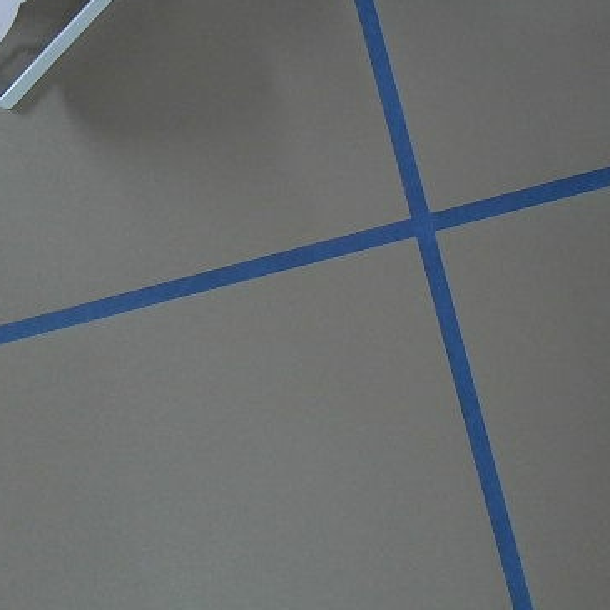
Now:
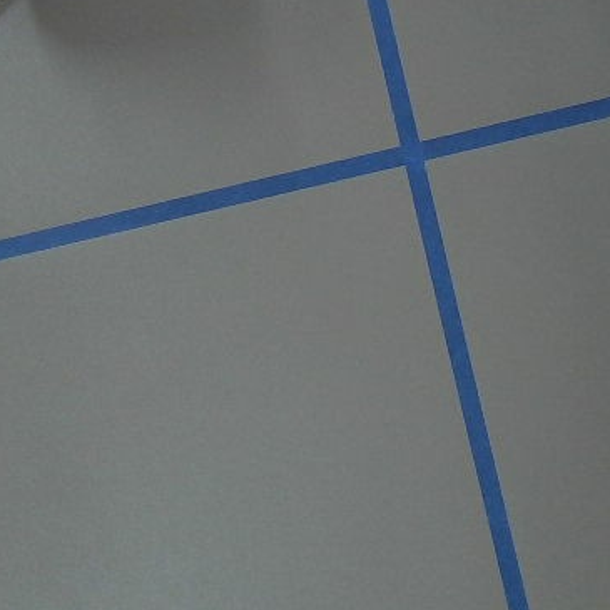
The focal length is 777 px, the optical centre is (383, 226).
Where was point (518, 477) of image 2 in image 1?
[534, 537]
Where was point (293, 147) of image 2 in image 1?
[309, 222]
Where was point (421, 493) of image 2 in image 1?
[440, 554]
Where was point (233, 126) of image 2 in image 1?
[252, 203]
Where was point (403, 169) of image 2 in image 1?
[414, 240]
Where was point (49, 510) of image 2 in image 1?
[84, 574]
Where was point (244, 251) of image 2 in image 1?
[265, 322]
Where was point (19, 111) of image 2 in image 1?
[53, 194]
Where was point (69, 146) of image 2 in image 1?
[99, 225]
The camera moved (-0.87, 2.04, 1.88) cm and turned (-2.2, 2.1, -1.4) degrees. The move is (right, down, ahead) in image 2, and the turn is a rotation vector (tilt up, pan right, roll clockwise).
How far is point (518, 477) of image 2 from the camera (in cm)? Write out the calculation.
Same point in image 1: (534, 537)
Lens distortion: small
Without the rotation = (534, 537) rotated by (2.2, -2.1, 1.4) degrees = (496, 504)
Shift in y = 504 - 477 = 27 px
Pixels from centre = 504 - 226 = 278 px
Depth = (focal length * move down - pixels from centre * move ahead) / shift = (777 * 2.04 - 278 * 1.88) / 27 = (1585.08 - 522.64) / 27 = 1062.44 / 27 = 39.3 cm
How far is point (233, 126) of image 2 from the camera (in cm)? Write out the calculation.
Same point in image 1: (252, 203)
Lens distortion: small
Without the rotation = (252, 203) rotated by (2.2, -2.1, 1.4) degrees = (223, 169)
Shift in y = 169 - 126 = 43 px
Pixels from centre = 169 - 226 = -57 px
Depth = (focal length * move down - pixels from centre * move ahead) / shift = (777 * 2.04 - (-57) * 1.88) / 43 = (1585.08 - (-107.16)) / 43 = 1692.24 / 43 = 39.4 cm
